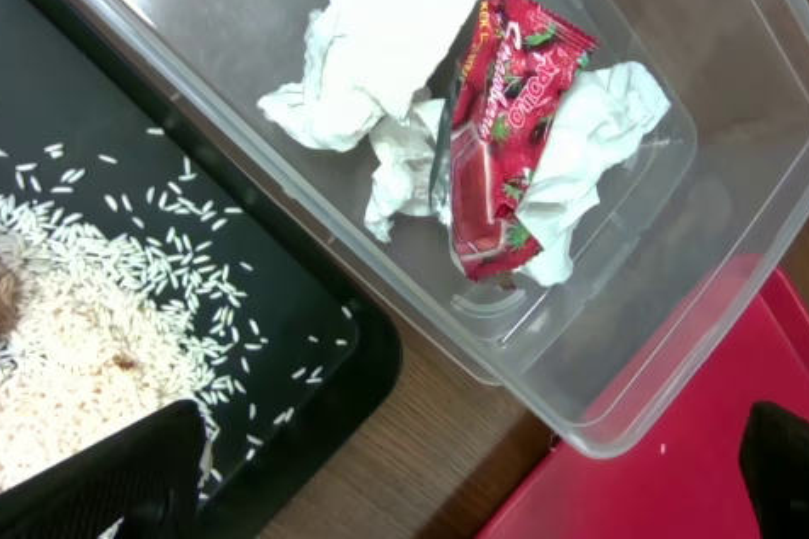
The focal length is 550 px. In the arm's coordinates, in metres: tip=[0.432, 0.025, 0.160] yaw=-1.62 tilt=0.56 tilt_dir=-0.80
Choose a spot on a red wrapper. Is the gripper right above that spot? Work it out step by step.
Red wrapper: pixel (529, 55)
Where the gripper would land: (328, 289)
Offset right in the picture ≈ 0.080 m
Offset up in the picture ≈ 0.105 m
Picture right, in the arm's axes = (cos(yaw), sin(yaw)) = (cos(-1.62), sin(-1.62)) = (-0.049, -0.999)
Picture up, in the arm's axes = (-sin(yaw), cos(yaw)) = (0.999, -0.049)
Move = offset right * picture right + offset up * picture up = 0.080 * (-0.049, -0.999) + 0.105 * (0.999, -0.049) = (0.101, -0.085) m
Goal = tip + move = (0.432, 0.025) + (0.101, -0.085) = (0.533, -0.060) m
Length of the move = sqrt(0.101^2 + (-0.085)^2) = 0.132 m
Lined up (within 0.02 m)? 0.132 >= 0.02, so no
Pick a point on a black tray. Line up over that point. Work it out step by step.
Black tray: pixel (75, 97)
Where the gripper would land: (328, 289)
Offset right in the picture ≈ -0.095 m
Offset up in the picture ≈ 0.078 m
Picture right, in the arm's axes = (cos(yaw), sin(yaw)) = (cos(-1.62), sin(-1.62)) = (-0.049, -0.999)
Picture up, in the arm's axes = (-sin(yaw), cos(yaw)) = (0.999, -0.049)
Move = offset right * picture right + offset up * picture up = -0.095 * (-0.049, -0.999) + 0.078 * (0.999, -0.049) = (0.083, 0.091) m
Goal = tip + move = (0.432, 0.025) + (0.083, 0.091) = (0.515, 0.116) m
Length of the move = sqrt(0.083^2 + 0.091^2) = 0.123 m
Lined up before moving (within 0.02 m)? 0.123 >= 0.02, so no
